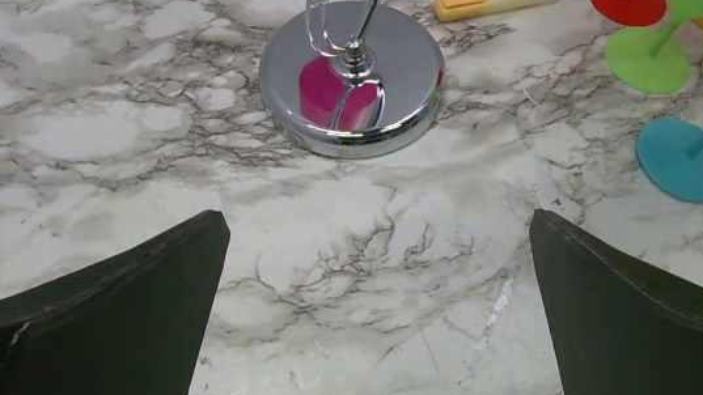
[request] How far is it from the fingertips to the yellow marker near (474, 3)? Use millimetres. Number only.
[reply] 346
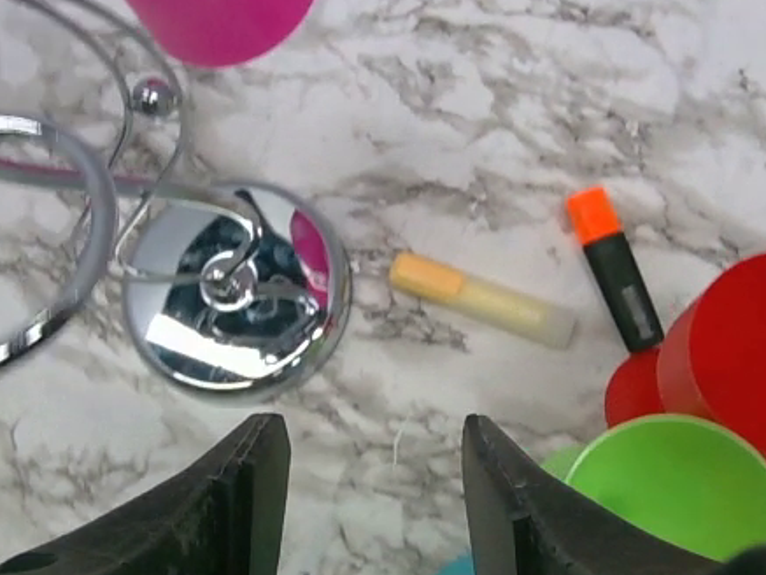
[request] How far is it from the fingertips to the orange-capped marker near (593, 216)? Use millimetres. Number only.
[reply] 322
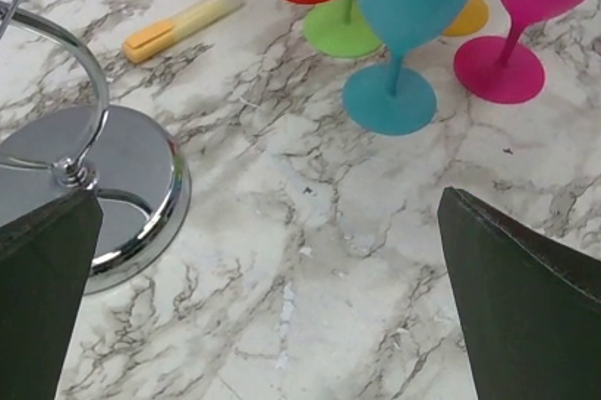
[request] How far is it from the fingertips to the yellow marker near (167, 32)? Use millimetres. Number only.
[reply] 369
